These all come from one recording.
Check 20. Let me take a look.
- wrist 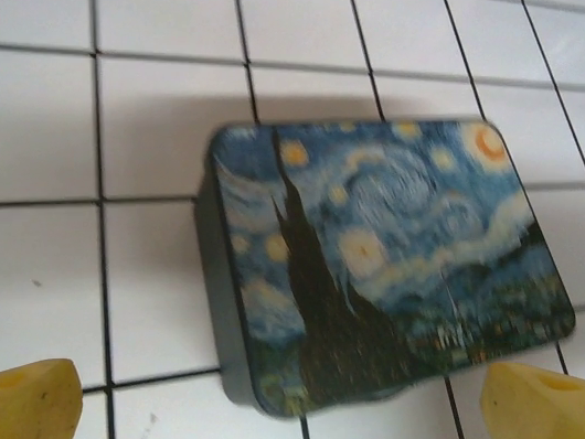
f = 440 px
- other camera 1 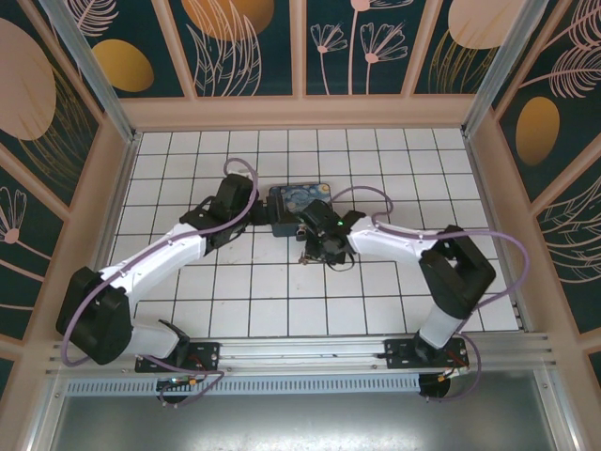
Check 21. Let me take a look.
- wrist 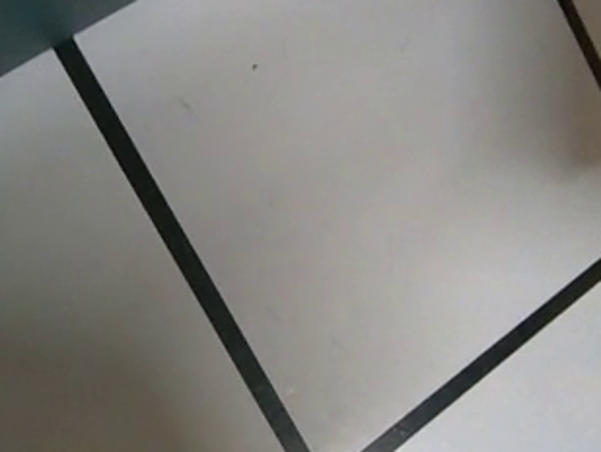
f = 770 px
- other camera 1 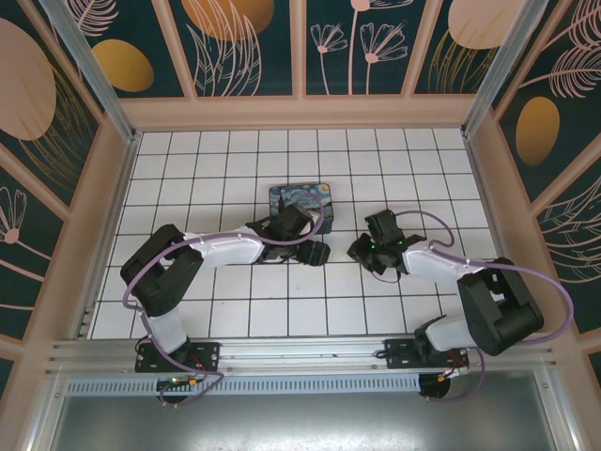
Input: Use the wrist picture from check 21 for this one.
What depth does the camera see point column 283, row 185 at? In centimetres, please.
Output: 13.5 centimeters
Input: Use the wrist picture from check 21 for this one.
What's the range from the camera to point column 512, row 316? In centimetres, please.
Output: 15.6 centimeters
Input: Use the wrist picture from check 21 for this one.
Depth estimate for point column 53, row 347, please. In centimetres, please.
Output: 11.4 centimeters
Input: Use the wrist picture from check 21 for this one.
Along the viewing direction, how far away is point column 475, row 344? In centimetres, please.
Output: 15.1 centimeters
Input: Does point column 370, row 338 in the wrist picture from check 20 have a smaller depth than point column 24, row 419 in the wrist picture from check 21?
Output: nope
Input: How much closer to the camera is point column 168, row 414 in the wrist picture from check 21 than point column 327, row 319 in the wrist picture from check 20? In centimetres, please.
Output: 5.7 centimeters
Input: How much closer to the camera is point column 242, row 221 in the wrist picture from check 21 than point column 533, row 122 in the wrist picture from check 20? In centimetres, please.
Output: 25.7 centimeters
